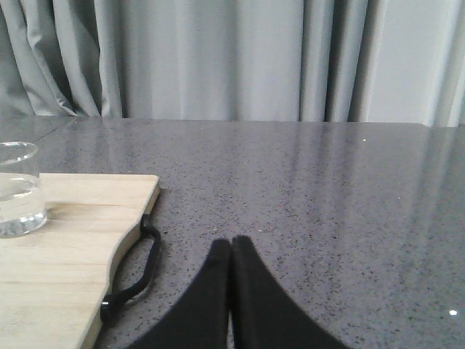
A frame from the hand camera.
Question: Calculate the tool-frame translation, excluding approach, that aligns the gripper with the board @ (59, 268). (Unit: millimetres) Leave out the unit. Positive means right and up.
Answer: [-114, -74]

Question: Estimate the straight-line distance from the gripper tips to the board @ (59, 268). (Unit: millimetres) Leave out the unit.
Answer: 169

